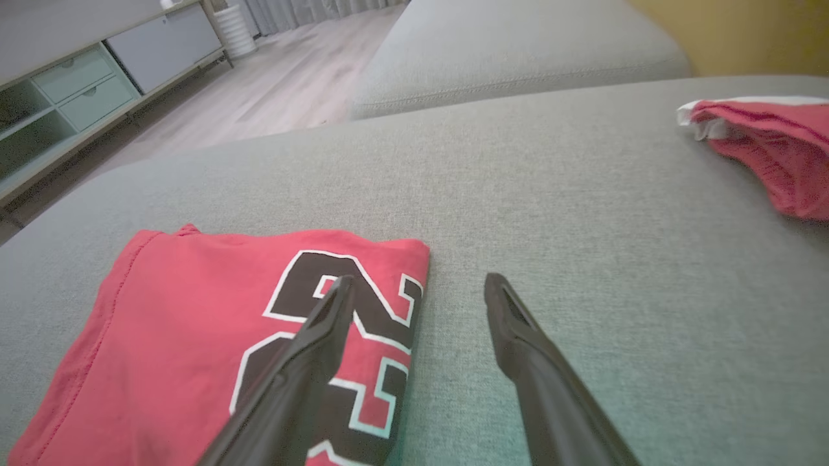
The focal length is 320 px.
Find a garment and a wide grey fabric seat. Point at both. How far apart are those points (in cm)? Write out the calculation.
Garment: at (208, 296), depth ≈ 16.0 cm
Wide grey fabric seat: at (467, 50), depth ≈ 51.9 cm
Difference across the image ≈ 40.9 cm
Depth difference = 51.9 − 16.0 = 35.9 cm
Total distance = √(difference across the image² + depth difference²) = √(40.9² + 35.9²) = 54.4 cm
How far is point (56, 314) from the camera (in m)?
0.247
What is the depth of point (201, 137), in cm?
158.1
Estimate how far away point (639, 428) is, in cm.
12.4
